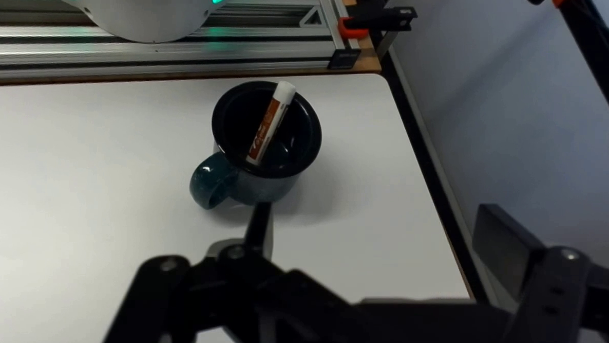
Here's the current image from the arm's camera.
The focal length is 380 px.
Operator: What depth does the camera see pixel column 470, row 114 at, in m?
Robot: Pixel column 470, row 114 sits 1.300 m from the camera.
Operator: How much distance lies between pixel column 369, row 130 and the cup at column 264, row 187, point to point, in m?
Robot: The distance from pixel column 369, row 130 to the cup at column 264, row 187 is 0.200 m.
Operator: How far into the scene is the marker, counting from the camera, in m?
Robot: From the lens, the marker is about 0.365 m away.
